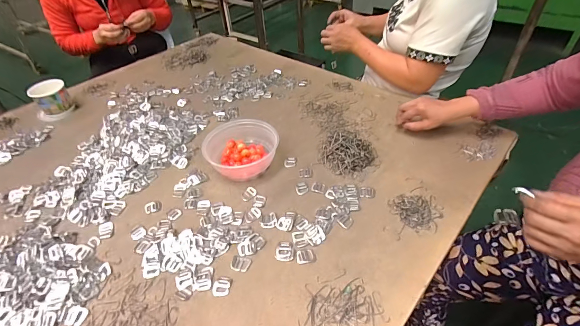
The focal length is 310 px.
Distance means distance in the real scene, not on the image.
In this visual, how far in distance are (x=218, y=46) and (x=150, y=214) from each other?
87.2 centimetres

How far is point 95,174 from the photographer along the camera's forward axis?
0.722 metres

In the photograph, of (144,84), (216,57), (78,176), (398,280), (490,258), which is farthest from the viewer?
(216,57)

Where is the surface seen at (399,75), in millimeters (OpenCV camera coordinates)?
(301, -242, 850)

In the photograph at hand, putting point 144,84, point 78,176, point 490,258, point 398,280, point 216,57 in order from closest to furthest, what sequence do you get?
point 398,280 < point 490,258 < point 78,176 < point 144,84 < point 216,57

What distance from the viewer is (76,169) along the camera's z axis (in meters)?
0.739

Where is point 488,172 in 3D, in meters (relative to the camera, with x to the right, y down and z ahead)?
(0.428, 0.021, 0.668)

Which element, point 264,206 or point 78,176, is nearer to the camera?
point 264,206

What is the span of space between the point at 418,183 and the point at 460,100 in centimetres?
21.3

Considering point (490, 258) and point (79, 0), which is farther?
point (79, 0)

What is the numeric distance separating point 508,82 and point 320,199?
18.74 inches

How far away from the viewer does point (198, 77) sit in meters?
1.105

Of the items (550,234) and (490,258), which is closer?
(550,234)

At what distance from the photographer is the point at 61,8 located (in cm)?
122.2

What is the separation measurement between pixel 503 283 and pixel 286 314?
0.484 metres

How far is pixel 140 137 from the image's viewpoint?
80.2 cm

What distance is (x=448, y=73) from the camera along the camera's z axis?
35.27 inches

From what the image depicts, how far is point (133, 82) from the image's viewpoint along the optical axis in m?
1.104

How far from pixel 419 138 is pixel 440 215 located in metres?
0.238

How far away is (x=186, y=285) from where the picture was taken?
0.510m

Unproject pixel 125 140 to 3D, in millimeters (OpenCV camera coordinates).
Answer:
(-422, -58, 794)

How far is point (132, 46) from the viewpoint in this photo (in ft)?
4.163

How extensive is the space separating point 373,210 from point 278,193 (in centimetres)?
19.7
